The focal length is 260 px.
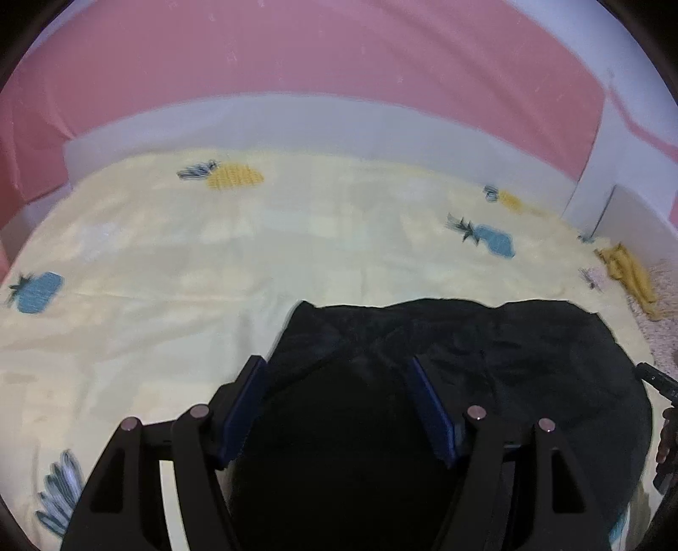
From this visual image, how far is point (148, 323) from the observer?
0.689 feet

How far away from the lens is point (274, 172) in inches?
18.63

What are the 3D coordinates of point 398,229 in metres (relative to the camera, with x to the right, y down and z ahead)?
(0.100, -0.098, 0.408)

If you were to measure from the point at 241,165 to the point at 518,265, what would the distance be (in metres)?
0.59

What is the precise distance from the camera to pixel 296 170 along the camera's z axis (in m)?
0.49

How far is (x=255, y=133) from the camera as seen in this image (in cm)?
48.3

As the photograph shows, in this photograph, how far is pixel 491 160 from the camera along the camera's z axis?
22.26 inches

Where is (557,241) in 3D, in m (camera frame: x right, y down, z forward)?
(0.662, -0.144, 0.563)

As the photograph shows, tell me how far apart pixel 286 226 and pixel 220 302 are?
15.8cm

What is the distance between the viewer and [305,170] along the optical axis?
492mm

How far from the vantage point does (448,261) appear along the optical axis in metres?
0.37

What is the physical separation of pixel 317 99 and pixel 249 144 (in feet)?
0.59

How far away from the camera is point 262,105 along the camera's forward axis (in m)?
0.44

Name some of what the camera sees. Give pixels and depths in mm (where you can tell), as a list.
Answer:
- large black padded jacket (487, 352)
- yellow pineapple-print bedsheet (254, 253): 310 mm

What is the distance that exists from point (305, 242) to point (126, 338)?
0.815 feet

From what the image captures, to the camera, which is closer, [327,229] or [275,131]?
[327,229]

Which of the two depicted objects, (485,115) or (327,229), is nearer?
(327,229)

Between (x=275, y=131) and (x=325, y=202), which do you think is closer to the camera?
(x=325, y=202)
